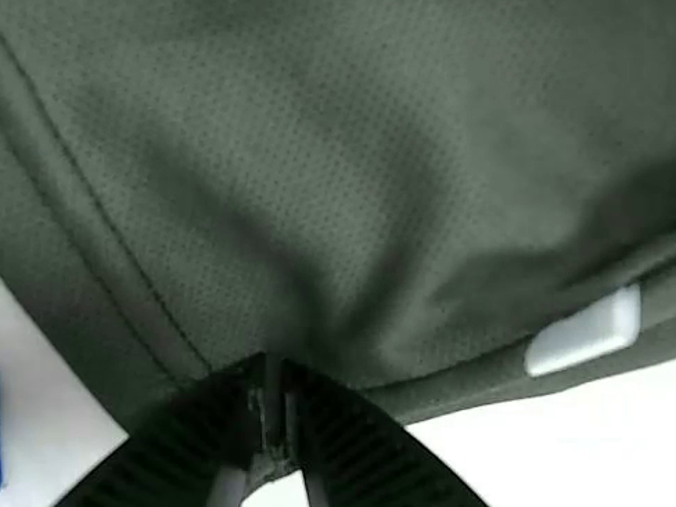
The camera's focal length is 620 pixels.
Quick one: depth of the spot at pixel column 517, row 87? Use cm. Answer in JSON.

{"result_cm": 12.5}

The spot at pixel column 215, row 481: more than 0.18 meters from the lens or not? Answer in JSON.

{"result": false}

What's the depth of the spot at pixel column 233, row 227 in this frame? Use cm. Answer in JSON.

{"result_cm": 13.5}

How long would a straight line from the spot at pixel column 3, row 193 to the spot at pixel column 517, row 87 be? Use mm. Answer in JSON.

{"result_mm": 107}

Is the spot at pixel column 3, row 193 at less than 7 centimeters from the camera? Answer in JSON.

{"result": false}

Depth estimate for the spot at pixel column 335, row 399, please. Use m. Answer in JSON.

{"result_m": 0.117}

